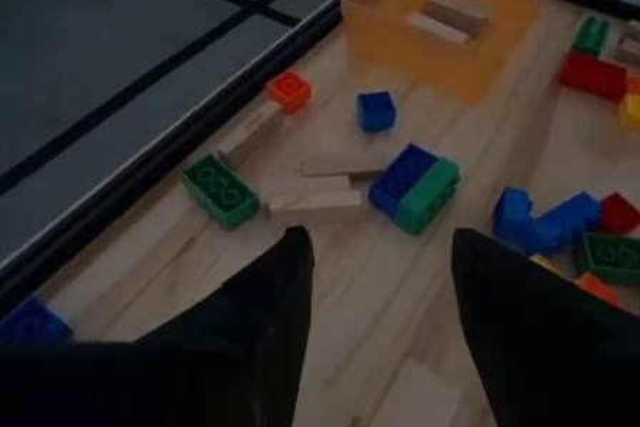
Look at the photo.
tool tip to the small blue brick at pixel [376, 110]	33.8cm
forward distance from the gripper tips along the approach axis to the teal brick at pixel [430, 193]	24.4cm
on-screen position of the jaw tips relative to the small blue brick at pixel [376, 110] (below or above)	below
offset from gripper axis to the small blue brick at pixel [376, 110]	1.7cm to the right and 3.8cm down
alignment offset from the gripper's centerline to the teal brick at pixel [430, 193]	5.6cm to the right and 8.5cm down
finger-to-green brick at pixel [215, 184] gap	29.5cm
